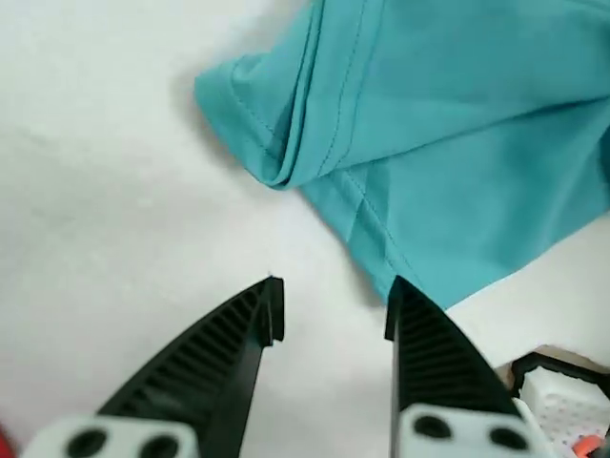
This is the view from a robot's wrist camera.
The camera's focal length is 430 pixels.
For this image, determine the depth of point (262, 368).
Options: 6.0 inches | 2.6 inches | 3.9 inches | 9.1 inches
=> 9.1 inches
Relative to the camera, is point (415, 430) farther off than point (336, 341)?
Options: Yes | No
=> No
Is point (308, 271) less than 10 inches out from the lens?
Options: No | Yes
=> Yes
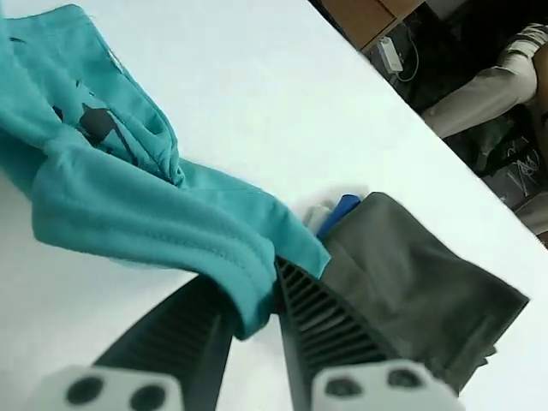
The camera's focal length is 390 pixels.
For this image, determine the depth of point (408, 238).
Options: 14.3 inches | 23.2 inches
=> 14.3 inches
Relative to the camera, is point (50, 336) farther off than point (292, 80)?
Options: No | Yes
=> No
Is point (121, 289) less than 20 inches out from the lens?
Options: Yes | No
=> Yes
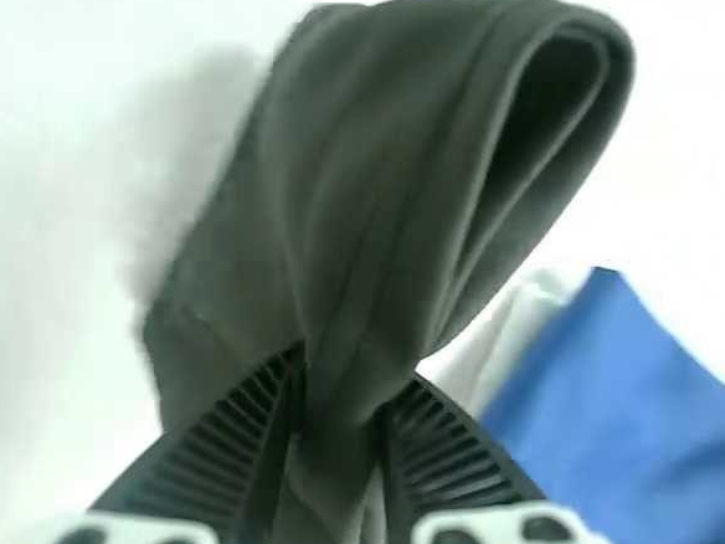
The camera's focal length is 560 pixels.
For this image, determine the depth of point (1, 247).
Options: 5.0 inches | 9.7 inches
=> 9.7 inches
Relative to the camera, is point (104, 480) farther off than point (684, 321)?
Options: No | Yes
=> No
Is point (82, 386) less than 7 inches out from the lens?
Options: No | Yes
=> No
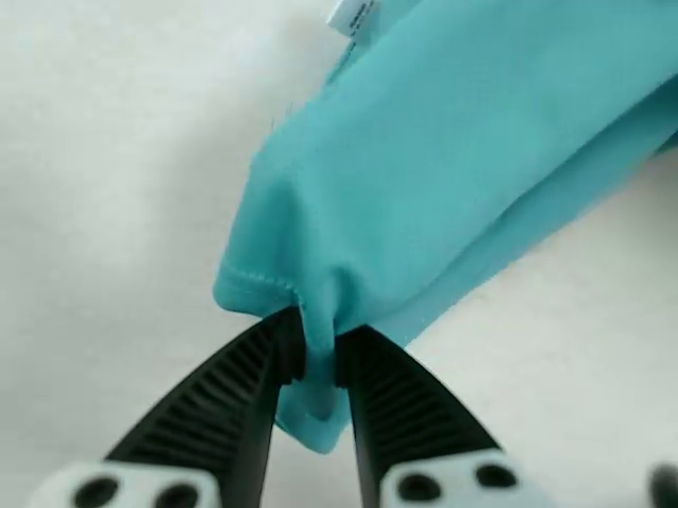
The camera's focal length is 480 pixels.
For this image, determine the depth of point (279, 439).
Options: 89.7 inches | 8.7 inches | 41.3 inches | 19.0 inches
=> 8.7 inches
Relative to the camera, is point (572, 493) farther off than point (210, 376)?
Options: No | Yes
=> Yes
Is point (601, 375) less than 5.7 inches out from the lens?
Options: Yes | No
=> No
